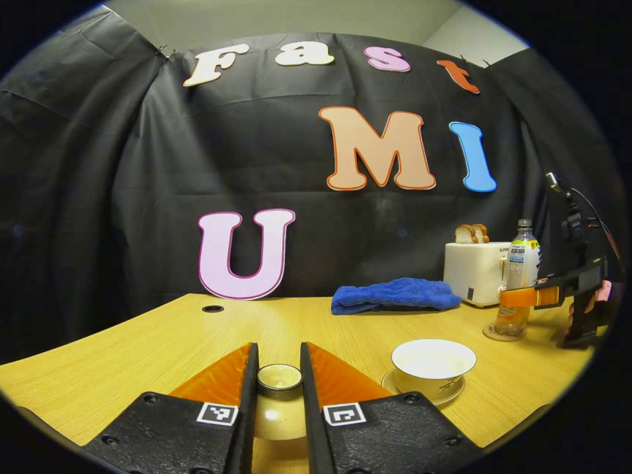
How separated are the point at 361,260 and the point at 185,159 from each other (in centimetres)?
76.2

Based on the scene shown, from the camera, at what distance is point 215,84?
2.474 feet

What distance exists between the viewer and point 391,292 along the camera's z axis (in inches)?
20.55

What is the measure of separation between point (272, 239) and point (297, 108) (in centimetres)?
54.9

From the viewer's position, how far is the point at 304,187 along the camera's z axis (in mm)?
741

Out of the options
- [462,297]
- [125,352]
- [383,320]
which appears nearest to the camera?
[125,352]

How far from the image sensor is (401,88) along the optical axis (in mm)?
743

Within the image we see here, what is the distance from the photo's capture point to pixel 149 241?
0.641 metres

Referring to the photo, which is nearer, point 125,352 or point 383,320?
point 125,352

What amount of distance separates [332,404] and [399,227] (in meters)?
0.744

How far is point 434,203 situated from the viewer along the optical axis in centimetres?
75.0

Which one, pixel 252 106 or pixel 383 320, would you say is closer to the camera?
pixel 383 320

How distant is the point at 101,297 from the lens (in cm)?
48.2

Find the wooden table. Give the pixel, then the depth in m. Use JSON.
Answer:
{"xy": [143, 348], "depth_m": 0.238}

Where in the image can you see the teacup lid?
(279, 405)

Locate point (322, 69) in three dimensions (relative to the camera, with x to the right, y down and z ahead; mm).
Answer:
(63, -795, 743)

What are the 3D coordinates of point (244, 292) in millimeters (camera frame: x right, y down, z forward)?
(-213, 190, 662)

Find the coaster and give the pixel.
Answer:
(500, 332)

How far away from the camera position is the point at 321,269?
74.8 centimetres

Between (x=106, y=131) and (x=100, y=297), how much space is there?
0.689 m
